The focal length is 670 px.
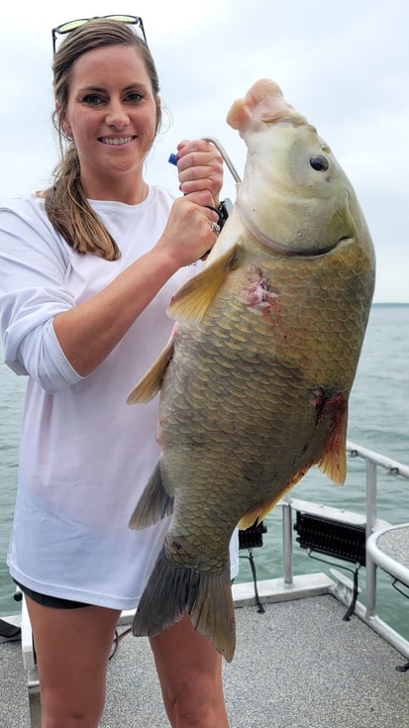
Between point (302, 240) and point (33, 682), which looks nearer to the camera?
point (302, 240)

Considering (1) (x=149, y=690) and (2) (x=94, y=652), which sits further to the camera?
(1) (x=149, y=690)

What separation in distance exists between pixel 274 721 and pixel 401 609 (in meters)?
4.08

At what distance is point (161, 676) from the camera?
1.74 metres

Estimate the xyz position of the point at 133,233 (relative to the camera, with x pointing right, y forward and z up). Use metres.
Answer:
(-0.18, 1.72, 0.34)

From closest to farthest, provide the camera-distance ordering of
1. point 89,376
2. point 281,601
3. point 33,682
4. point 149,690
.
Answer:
1. point 89,376
2. point 33,682
3. point 149,690
4. point 281,601

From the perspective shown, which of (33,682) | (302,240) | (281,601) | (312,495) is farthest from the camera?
(312,495)

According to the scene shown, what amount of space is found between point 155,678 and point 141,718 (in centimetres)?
31

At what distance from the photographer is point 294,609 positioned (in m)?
3.94

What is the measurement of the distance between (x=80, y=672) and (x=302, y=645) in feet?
7.44

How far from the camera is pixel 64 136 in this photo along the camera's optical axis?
5.90ft

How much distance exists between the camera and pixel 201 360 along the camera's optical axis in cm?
134

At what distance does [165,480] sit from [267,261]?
20.8 inches

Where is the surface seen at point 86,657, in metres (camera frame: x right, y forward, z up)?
(-0.29, 1.61, -0.72)

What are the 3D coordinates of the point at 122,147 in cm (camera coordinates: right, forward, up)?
(-20, 163, 53)

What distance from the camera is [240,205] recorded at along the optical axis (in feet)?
4.48

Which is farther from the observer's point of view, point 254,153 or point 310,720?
point 310,720

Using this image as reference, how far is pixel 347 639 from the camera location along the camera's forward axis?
363 cm

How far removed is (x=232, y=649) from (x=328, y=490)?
34.3 ft

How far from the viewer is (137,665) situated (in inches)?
134

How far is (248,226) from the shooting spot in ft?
4.40

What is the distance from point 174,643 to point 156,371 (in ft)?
2.45

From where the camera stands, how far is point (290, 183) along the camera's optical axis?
135cm
